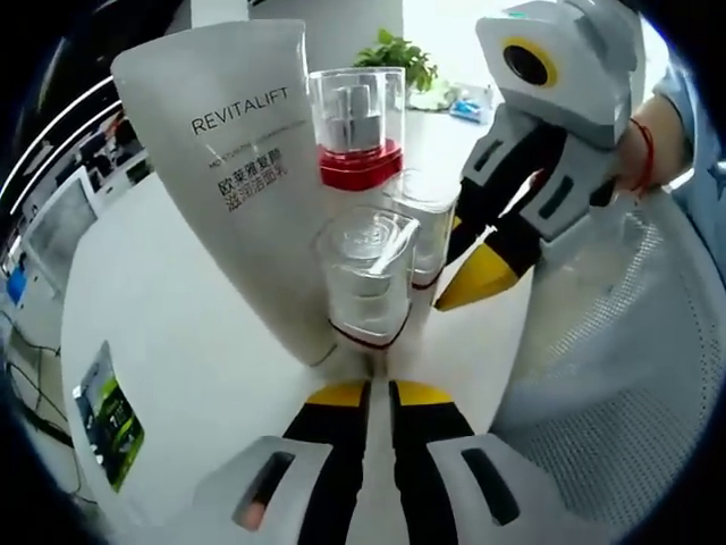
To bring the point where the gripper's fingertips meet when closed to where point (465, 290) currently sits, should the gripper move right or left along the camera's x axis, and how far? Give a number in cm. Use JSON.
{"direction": "right", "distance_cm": 5.1}

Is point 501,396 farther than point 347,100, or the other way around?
point 501,396

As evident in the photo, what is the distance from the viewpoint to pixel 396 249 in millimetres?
75

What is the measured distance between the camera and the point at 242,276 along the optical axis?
0.068 meters

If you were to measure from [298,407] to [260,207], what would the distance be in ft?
0.443

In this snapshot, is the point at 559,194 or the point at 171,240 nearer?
the point at 559,194

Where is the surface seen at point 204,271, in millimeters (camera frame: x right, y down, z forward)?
(-183, 0, 226)

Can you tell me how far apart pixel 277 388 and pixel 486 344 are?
15.8 centimetres

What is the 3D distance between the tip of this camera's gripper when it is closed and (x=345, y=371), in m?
0.039

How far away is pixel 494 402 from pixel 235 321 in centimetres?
21.5

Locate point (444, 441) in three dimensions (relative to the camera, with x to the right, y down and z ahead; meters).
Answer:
(0.022, 0.049, 0.054)

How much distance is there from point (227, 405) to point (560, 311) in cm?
28.8

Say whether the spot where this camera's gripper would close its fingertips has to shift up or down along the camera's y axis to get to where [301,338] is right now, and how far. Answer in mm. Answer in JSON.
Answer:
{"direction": "up", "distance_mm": 18}

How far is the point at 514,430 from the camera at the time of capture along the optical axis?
0.117 meters

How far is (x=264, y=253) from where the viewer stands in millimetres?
69

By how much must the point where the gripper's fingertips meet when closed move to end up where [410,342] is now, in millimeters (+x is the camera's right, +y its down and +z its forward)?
(34, 1, 46)

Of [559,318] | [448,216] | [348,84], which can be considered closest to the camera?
[348,84]

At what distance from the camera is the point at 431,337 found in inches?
6.76

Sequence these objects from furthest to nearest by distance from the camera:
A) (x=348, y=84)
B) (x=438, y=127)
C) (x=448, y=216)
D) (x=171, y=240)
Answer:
(x=438, y=127), (x=171, y=240), (x=448, y=216), (x=348, y=84)

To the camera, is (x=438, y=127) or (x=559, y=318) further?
(x=438, y=127)

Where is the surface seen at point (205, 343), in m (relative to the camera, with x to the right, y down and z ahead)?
(-0.141, 0.062, 0.169)

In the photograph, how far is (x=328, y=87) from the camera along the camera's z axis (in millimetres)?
68

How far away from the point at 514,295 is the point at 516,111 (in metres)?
0.157

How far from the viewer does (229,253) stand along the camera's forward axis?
0.060 m

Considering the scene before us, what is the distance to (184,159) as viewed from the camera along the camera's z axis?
0.037 metres

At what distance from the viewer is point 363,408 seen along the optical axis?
0.276 feet

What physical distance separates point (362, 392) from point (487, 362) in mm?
110
